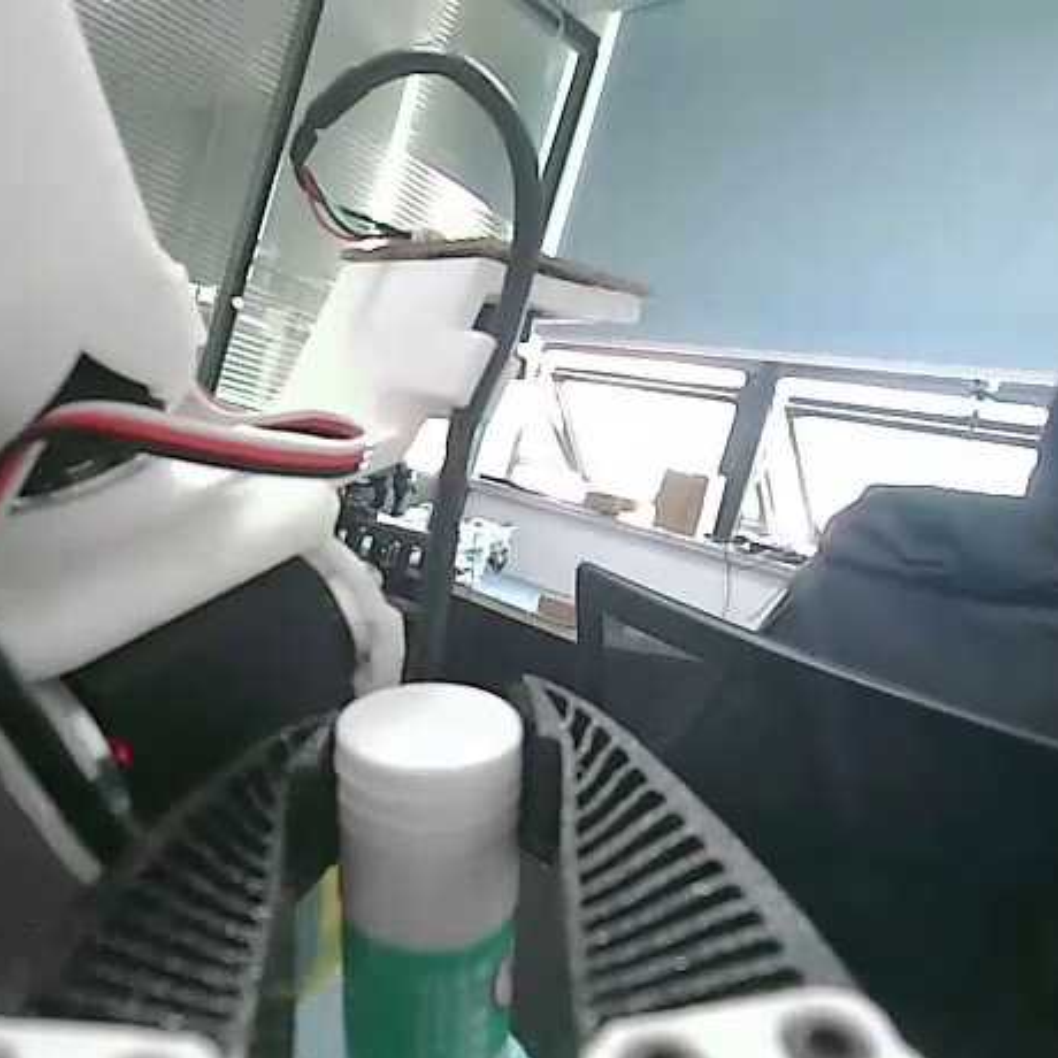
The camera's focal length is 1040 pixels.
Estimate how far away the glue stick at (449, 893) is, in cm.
12.3
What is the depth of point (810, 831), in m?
0.732
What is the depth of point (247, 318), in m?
3.132
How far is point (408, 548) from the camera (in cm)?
233.6
